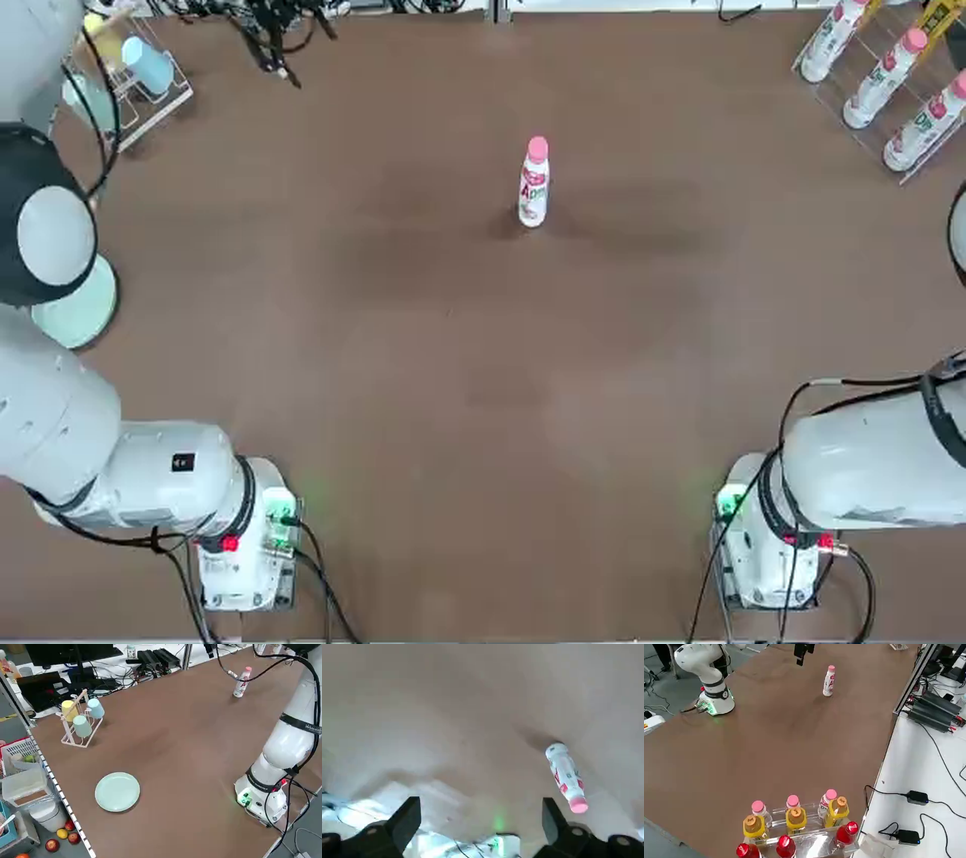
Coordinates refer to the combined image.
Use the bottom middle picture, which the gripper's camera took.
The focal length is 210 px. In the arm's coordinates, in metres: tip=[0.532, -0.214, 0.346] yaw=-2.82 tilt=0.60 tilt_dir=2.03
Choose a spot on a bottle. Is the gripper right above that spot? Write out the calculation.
Bottle: at (565, 777)
Spot straight below the gripper: (475, 646)
Offset right in the image ≈ 0.211 m
Offset up in the image ≈ -0.305 m
Image right, in the arm's axes = (cos(yaw), sin(yaw)) = (cos(-2.82), sin(-2.82)) = (-0.949, -0.316)
Image up, in the arm's axes = (-sin(yaw), cos(yaw)) = (0.316, -0.949)
Move = offset right · image right + offset up · image up = 0.211 · (-0.949, -0.316) + (-0.305) · (0.316, -0.949) = (-0.297, 0.223) m
Goal = tip + move = (0.532, -0.214) + (-0.297, 0.223) = (0.235, 0.009) m
Length of the move = √((-0.297)² + 0.223²) = 0.371 m
Lined up (within 0.02 m)? 0.371 ≥ 0.02, so no
